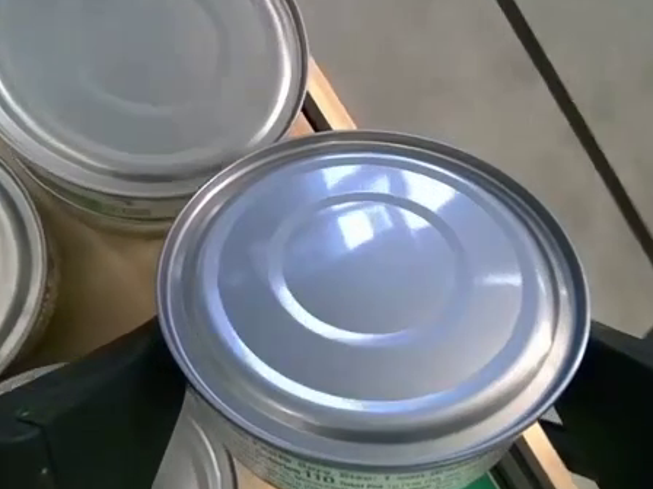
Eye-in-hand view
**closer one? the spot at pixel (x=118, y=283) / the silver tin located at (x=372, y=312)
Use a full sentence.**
Depth-wise, of the spot at pixel (x=118, y=283) and the silver tin located at (x=372, y=312), the nearer is the silver tin located at (x=372, y=312).

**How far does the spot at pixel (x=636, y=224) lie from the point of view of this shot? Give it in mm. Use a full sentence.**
The range from the camera to the spot at pixel (x=636, y=224) is 1560 millimeters.

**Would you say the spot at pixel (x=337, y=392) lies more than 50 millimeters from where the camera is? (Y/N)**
Y

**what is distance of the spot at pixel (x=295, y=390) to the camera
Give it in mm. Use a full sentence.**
In camera coordinates, the spot at pixel (x=295, y=390) has a depth of 82 millimeters.

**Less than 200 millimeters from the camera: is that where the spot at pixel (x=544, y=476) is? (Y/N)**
N

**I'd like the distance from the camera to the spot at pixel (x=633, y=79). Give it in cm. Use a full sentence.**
The camera sees the spot at pixel (x=633, y=79) at a depth of 167.0 centimeters.

